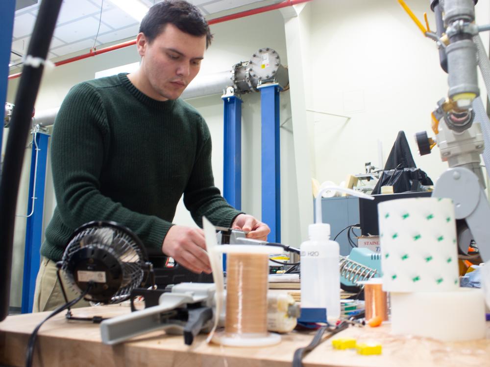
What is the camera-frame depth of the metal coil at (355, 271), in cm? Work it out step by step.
Opposite edges: (339, 257), (377, 274)
True span across the view ≈ 9.5 cm
Span in the image = √((377 - 339)² + (274 - 257)²) = 42 px
Focal length ≈ 400 px
Depth = focal length · true span / span in the image = 400 · 9.5 / 42 = 90.5 cm
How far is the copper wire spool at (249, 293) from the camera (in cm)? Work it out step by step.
Opposite edges: (247, 252), (245, 334)
True span across the view ≈ 9.5 cm
Span in the image = √((247 - 245)² + (334 - 252)²) = 82 px
Depth = focal length · true span / span in the image = 400 · 9.5 / 82 = 46.3 cm
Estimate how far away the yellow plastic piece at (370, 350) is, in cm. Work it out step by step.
Opposite edges: (356, 348), (382, 350)
True span across the view ≈ 2.6 cm
Span in the image = √((382 - 356)² + (350 - 348)²) = 26 px
Depth = focal length · true span / span in the image = 400 · 2.6 / 26 = 40.0 cm
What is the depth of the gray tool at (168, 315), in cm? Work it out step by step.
Opposite edges: (101, 322), (213, 323)
True span across the view ≈ 13.4 cm
Span in the image = √((213 - 101)² + (323 - 322)²) = 112 px
Depth = focal length · true span / span in the image = 400 · 13.4 / 112 = 47.9 cm
